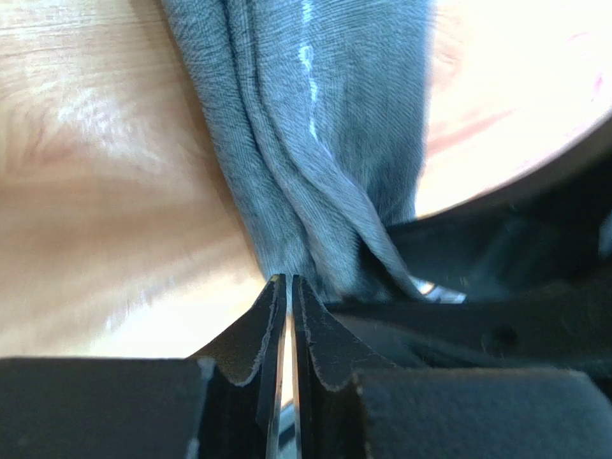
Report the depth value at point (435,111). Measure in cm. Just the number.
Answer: 22.3
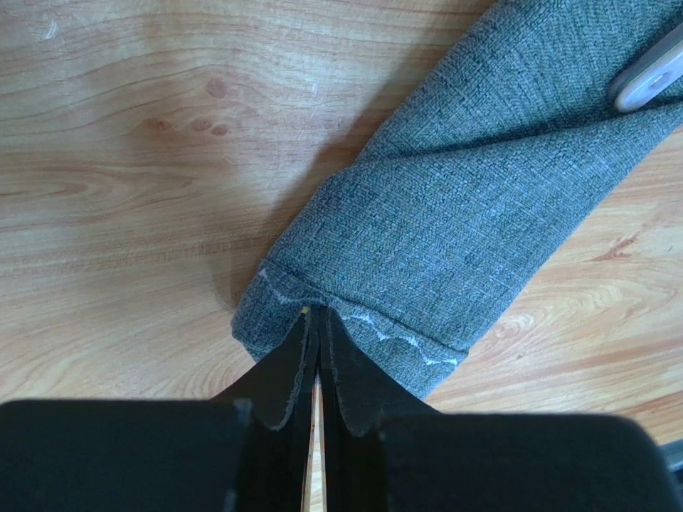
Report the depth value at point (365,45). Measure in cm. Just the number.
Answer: 13.2
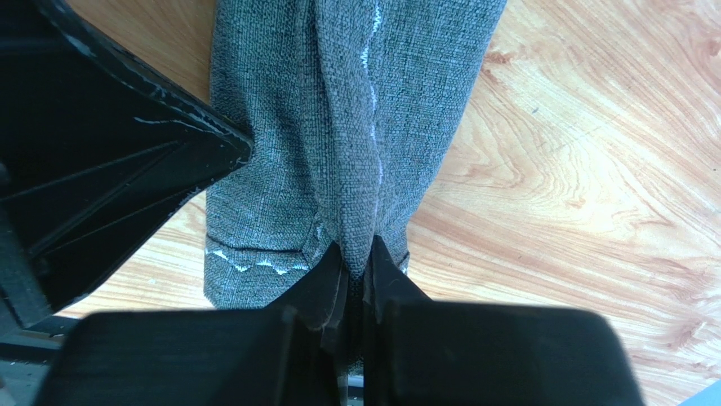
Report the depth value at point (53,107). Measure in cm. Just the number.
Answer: 6.9
